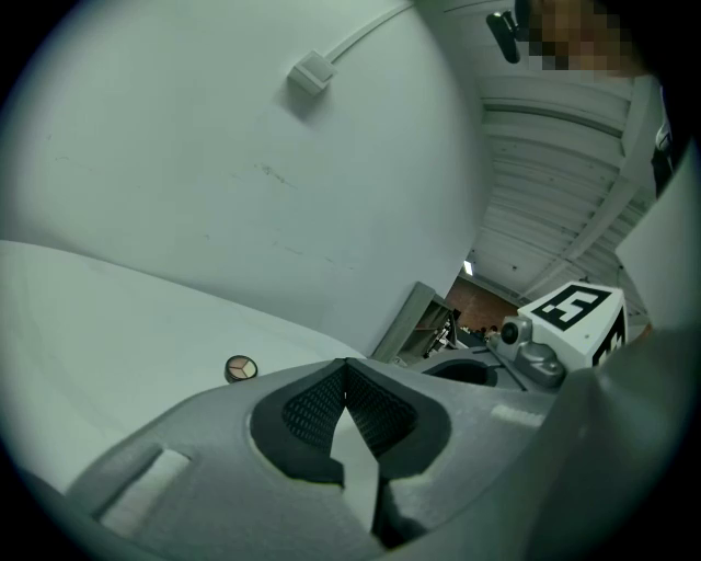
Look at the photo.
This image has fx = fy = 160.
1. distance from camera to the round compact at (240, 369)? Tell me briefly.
Approximately 20.5 cm.
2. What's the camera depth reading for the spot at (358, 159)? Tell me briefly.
Approximately 43.8 cm.
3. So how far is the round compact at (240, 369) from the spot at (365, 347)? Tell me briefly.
88.2 cm
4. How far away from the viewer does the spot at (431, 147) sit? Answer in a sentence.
The depth is 58.7 cm.
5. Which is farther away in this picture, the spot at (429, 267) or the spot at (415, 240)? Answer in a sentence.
That would be the spot at (429, 267).
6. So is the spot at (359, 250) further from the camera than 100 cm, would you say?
No
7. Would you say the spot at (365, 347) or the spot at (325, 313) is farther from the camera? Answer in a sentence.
That's the spot at (365, 347).
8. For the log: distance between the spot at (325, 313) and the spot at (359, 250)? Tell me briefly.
Somewhere around 28.1 cm.
